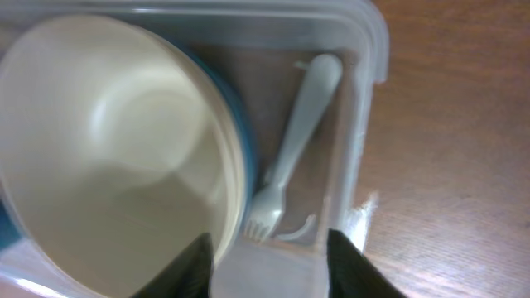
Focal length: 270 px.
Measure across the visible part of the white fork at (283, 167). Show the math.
True span ≈ 16.6 cm
Edge pixels: (253, 239), (331, 55)
Span in the image = √((331 − 253)² + (239 − 55)²) = 200 px
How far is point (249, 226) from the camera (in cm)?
23.6
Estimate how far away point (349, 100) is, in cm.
19.2
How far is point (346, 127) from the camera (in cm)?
19.7
